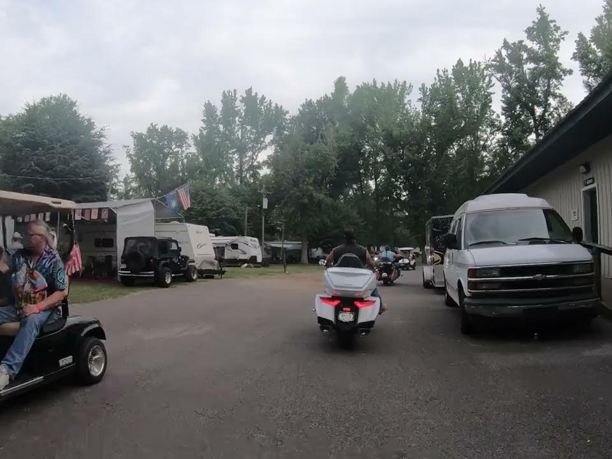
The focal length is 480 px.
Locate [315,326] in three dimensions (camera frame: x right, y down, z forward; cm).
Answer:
(17, 185, 930)

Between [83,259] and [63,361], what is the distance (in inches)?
709

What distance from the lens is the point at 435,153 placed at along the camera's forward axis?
5398 mm

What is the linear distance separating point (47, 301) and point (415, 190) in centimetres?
406

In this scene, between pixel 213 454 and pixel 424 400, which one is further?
pixel 424 400

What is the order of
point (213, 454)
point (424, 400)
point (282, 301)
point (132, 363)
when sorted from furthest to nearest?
point (282, 301)
point (132, 363)
point (424, 400)
point (213, 454)

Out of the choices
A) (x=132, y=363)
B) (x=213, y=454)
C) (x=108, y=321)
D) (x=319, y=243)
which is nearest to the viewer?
(x=213, y=454)

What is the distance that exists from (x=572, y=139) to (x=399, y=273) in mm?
16945

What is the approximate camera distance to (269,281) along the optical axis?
71.7ft

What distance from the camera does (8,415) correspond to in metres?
4.36

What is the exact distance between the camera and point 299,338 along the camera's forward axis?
8017 mm

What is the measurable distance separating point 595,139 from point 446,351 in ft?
14.1

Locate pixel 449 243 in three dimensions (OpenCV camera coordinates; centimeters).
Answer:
(216, 21, 747)

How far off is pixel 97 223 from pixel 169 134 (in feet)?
127

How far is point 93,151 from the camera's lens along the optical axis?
20.3 metres

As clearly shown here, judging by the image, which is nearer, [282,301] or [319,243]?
[282,301]

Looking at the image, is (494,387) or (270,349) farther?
(270,349)

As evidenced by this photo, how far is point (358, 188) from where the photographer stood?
17279 mm

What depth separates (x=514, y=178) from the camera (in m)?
7.17

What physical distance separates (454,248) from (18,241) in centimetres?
617

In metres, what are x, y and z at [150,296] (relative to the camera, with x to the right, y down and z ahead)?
(-4.99, 2.13, 15.17)

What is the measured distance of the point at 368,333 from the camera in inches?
300

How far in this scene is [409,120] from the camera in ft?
22.5
